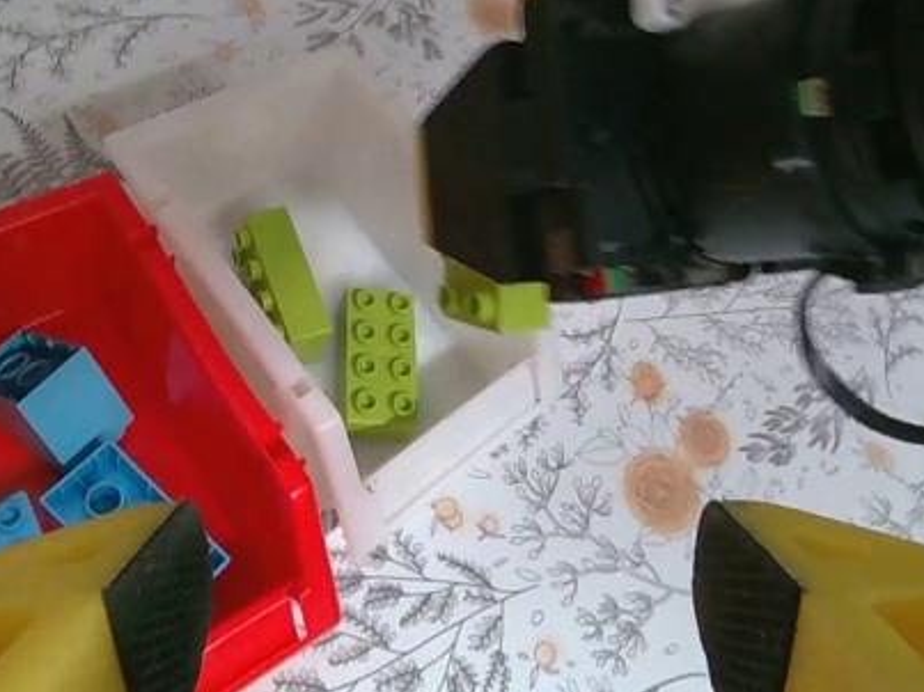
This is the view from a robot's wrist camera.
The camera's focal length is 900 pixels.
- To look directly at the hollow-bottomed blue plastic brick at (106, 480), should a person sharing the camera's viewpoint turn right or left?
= left
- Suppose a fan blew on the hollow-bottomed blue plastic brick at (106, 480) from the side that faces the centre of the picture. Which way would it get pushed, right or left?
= left
